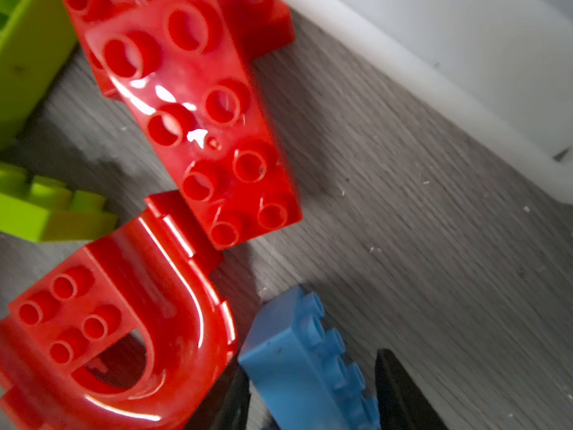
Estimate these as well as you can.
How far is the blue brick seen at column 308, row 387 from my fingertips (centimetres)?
~1.0 centimetres
